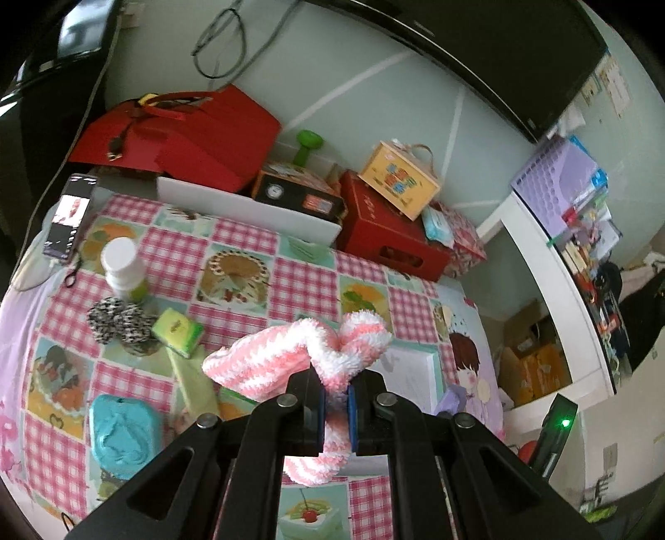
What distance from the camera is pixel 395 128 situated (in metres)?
0.624

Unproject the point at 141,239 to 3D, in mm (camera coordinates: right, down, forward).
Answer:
(-327, -80, 345)

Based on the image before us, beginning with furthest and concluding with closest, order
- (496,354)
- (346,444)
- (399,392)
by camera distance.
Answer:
1. (496,354)
2. (399,392)
3. (346,444)

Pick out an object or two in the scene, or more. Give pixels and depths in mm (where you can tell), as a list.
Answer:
- leopard-print scrunchie (119, 324): 246 mm
- phone (67, 220)
- yellow handled box (399, 179): 626 mm
- long white tray (249, 212): 481 mm
- black box (297, 195): 483 mm
- white-capped bottle (123, 266): 223 mm

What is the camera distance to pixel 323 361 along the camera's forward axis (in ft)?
0.310

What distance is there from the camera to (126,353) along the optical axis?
10.04 inches

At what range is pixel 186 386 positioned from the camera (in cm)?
25.5

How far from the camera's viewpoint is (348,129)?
2.074 ft

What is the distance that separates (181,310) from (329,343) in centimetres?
32.0

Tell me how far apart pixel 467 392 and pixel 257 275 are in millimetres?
500

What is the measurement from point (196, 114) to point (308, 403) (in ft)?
1.844

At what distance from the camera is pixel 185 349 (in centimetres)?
28.2

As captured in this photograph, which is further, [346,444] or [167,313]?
[167,313]

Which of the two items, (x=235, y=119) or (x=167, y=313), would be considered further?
(x=235, y=119)

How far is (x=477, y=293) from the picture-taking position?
132.1 centimetres

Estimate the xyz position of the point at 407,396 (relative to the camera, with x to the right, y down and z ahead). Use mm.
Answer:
(135, 198, 410)

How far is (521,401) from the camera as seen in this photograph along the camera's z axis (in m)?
0.599

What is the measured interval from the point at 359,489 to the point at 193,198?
23.24 inches
